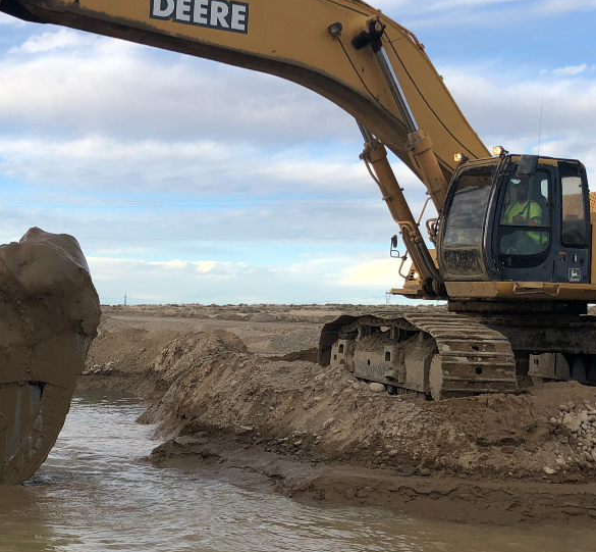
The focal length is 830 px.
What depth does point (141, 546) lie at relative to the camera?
17.4 feet

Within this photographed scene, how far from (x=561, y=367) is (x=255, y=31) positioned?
5645mm

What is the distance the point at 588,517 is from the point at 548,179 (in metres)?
3.52

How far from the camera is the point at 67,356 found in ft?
21.8

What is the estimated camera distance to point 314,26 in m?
8.86

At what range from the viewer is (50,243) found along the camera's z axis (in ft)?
21.9

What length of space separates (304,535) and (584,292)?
4.38 m

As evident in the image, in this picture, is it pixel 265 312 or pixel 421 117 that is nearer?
pixel 421 117

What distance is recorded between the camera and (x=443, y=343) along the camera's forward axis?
26.0 feet

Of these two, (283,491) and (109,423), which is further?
(109,423)

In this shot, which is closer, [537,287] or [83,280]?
[83,280]

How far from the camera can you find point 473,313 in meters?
9.35

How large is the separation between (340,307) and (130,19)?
4209 cm

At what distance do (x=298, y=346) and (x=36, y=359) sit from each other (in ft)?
43.3

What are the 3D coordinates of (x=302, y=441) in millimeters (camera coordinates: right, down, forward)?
(39, 1654, 8303)

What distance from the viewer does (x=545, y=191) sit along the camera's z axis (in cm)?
865

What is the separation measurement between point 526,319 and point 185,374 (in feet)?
16.8

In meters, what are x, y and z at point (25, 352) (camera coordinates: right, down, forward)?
(-2.15, 0.60, 6.47)

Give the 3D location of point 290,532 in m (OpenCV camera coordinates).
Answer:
(-0.05, 1.82, 5.88)

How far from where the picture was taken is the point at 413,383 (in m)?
8.88

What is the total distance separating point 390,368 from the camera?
943cm

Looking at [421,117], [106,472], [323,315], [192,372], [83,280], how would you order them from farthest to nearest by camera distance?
[323,315] → [192,372] → [421,117] → [106,472] → [83,280]

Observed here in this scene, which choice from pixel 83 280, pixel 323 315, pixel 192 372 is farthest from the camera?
pixel 323 315
